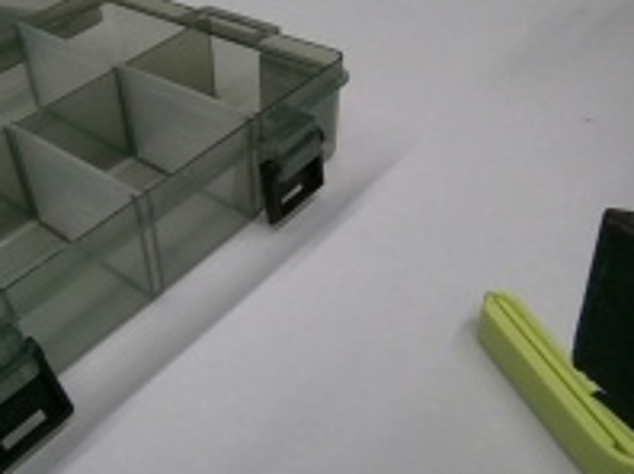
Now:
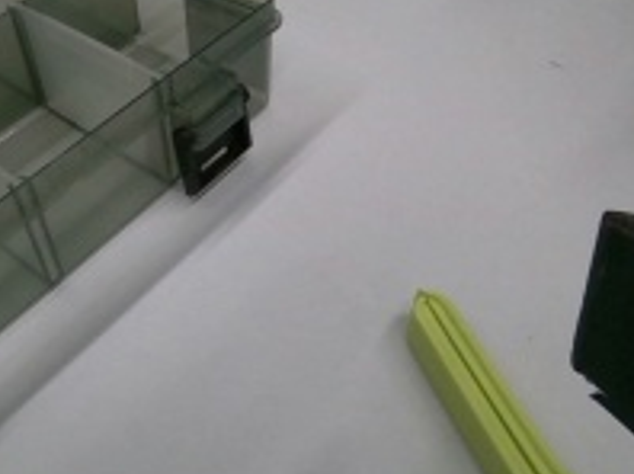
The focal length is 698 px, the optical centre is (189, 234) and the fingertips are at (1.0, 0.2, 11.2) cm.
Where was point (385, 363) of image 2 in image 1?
[460, 356]
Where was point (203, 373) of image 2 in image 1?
[295, 366]
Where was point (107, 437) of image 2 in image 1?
[214, 417]
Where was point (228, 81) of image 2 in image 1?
[308, 123]
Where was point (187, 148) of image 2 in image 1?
[273, 179]
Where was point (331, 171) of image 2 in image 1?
[395, 205]
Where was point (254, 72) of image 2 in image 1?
[326, 120]
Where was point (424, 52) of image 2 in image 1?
[469, 112]
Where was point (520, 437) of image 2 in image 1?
[591, 405]
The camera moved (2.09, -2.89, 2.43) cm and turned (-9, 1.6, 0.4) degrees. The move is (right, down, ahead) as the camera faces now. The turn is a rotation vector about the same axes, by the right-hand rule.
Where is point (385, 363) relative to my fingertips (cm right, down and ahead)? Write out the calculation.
Same point in image 1: (460, 356)
Lens distortion: small
Corrected for the turn = (460, 356) rotated by (9, -1.6, -0.4) degrees = (434, 243)
Disparity in y = 243 − 363 = -120 px
Pixels from centre = 243 − 234 = 9 px
Depth = (focal length × move down − pixels from centre × move ahead) ÷ disparity = (698 × (-2.89) − 9 × 2.43) ÷ (-120) = (-2017.22 − 21.87) ÷ (-120) = -2039.09 ÷ (-120) = 17.0 cm
Right of the camera = (x − centre x) × depth ÷ focal length = (385 − 189) × 17.0 ÷ 698 = 4.8 cm
Down from the camera = (y − centre y) × depth ÷ focal length = (363 − 234) × 17.0 ÷ 698 = 3.1 cm
Offset = (right, down, depth) − fingertips = (4.8, 3.1, 17.0) − (1.0, 0.2, 11.2) = (3.8, 2.9, 5.8) cm
Is that point where the fingertips would close? no
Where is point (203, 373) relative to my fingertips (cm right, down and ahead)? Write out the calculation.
Same point in image 1: (295, 366)
Lens distortion: small
Corrected for the turn = (295, 366) rotated by (9, -1.6, -0.4) degrees = (274, 254)
Disparity in y = 254 − 373 = -119 px
Pixels from centre = 254 − 234 = 20 px
Depth = (focal length × move down − pixels from centre × move ahead) ÷ disparity = (698 × (-2.89) − 20 × 2.43) ÷ (-119) = (-2017.22 − 48.6) ÷ (-119) = -2065.82 ÷ (-119) = 17.4 cm
Right of the camera = (x − centre x) × depth ÷ focal length = (203 − 189) × 17.4 ÷ 698 = 0.3 cm
Down from the camera = (y − centre y) × depth ÷ focal length = (373 − 234) × 17.4 ÷ 698 = 3.5 cm
Offset = (right, down, depth) − fingertips = (0.3, 3.5, 17.4) − (1.0, 0.2, 11.2) = (-0.7, 3.3, 6.2) cm
Is that point where the fingertips would close? no
